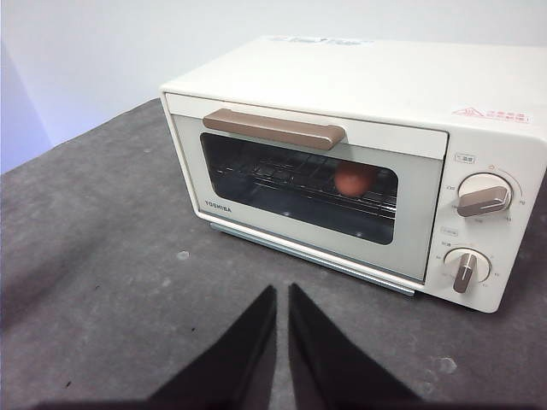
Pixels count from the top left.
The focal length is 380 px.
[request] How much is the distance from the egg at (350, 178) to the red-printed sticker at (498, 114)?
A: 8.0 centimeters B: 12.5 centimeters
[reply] B
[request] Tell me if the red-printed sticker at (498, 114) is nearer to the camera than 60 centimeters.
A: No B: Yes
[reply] B
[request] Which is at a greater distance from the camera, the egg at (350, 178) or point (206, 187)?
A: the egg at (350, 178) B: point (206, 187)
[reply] B
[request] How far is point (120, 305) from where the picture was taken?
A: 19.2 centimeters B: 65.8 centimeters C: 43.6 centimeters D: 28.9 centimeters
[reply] C
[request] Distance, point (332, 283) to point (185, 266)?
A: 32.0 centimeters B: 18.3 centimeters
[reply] B
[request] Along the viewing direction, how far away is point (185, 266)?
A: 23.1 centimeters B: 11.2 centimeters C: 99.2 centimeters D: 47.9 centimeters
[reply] D
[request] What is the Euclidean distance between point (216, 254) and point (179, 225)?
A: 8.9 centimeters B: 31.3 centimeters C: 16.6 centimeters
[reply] A
